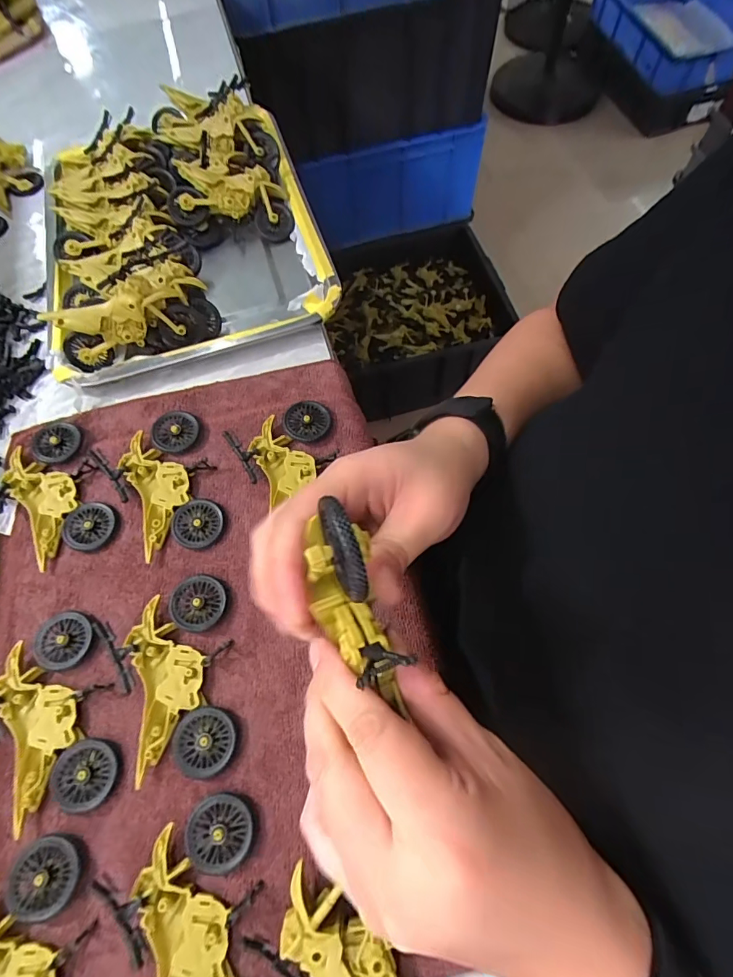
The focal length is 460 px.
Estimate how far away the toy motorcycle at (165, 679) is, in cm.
29.4
